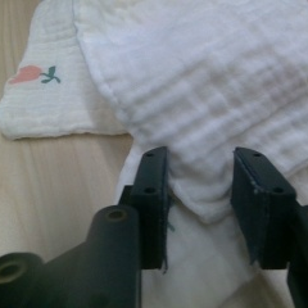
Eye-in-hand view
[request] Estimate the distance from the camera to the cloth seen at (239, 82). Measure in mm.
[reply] 98 mm
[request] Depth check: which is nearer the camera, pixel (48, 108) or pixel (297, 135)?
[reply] pixel (297, 135)
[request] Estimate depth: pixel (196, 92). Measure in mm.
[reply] 100 mm
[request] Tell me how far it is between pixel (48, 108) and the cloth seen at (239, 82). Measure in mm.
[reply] 100 mm
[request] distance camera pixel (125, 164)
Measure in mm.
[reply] 114 mm
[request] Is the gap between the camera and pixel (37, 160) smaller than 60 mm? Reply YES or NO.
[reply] NO
